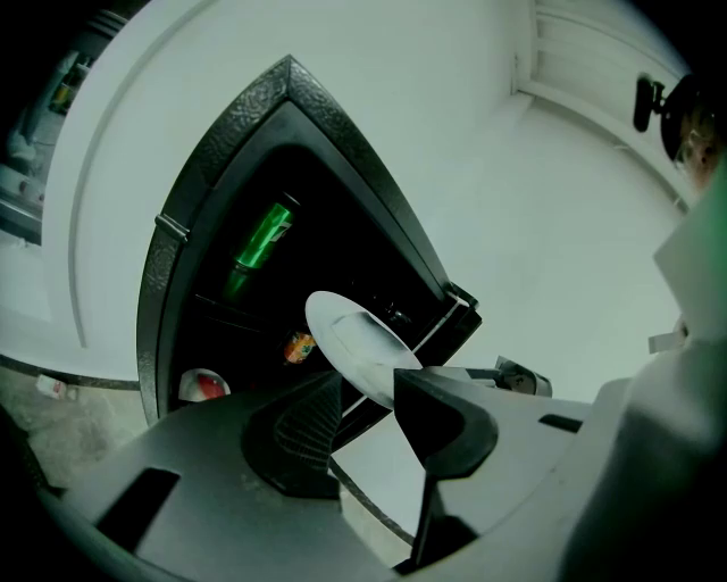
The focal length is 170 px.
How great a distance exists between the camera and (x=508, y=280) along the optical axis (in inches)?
20.45

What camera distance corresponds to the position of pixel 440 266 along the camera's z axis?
0.217 metres

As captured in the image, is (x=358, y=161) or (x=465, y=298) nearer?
(x=358, y=161)

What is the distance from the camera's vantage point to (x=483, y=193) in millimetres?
603

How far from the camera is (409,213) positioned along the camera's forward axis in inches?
5.58

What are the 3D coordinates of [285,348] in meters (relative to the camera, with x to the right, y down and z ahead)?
(-0.195, 0.148, 0.379)

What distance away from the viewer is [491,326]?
0.518 m

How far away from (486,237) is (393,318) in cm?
55.7

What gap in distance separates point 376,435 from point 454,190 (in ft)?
3.748

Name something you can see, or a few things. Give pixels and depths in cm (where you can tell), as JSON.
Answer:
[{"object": "plate", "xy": [353, 346]}, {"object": "green can", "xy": [265, 237], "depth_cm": 19.9}]

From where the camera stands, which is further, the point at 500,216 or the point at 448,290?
the point at 500,216

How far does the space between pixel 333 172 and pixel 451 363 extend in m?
0.667

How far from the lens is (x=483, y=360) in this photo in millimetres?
508

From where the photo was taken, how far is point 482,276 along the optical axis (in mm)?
563

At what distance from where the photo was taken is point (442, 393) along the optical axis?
2.76 inches

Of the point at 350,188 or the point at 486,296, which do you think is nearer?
the point at 350,188

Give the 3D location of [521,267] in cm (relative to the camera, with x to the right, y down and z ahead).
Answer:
(57.3, -7.2, 50.4)

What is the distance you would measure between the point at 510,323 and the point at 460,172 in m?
0.690
